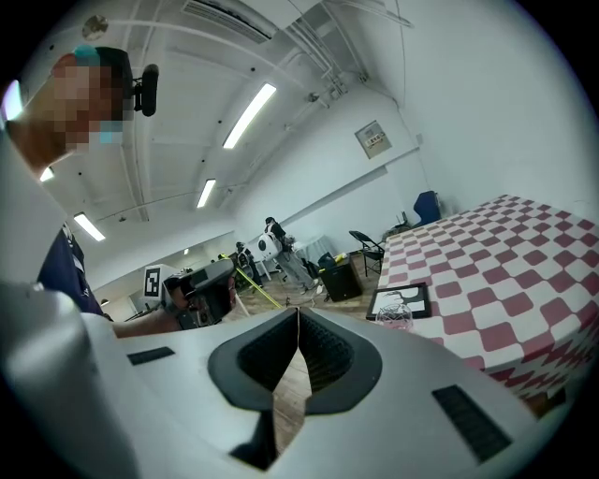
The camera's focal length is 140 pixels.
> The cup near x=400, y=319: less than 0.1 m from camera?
nope
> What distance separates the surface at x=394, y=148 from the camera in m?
1.86 m
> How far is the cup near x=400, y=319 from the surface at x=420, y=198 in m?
2.08 m
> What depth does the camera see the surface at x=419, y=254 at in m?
0.58 m
